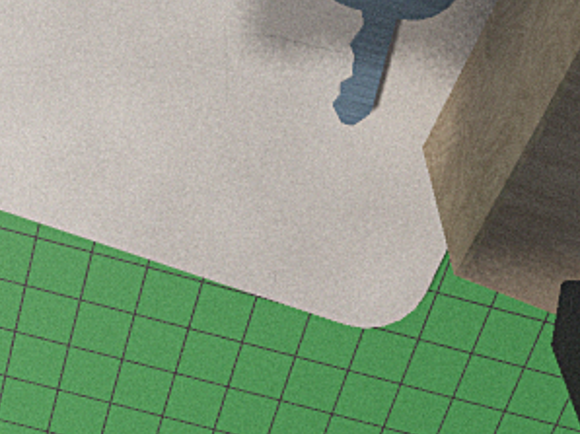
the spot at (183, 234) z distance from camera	20.8 cm
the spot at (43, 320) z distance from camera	21.9 cm
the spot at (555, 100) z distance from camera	14.2 cm
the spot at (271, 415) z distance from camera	22.8 cm
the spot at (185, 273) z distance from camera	21.4 cm
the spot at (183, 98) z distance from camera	19.5 cm
